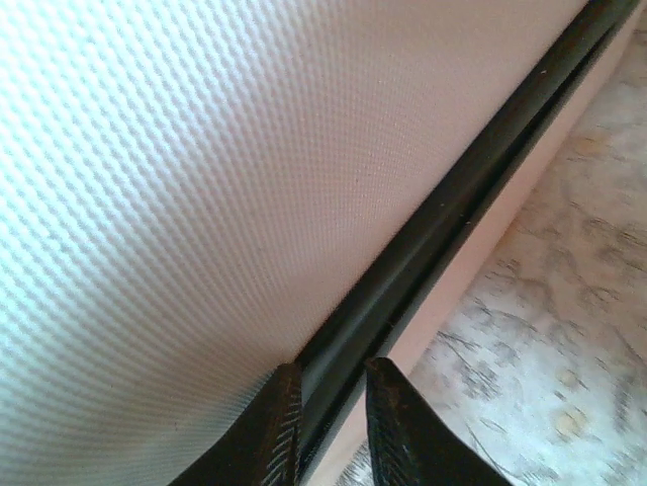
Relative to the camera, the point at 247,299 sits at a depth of 7.9 cm.
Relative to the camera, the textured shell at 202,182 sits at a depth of 5.8 cm.
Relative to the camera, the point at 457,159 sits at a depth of 12.6 cm.
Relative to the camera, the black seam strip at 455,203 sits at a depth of 12.3 cm.
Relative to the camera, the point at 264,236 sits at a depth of 7.5 cm.
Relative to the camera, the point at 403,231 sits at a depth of 11.9 cm.
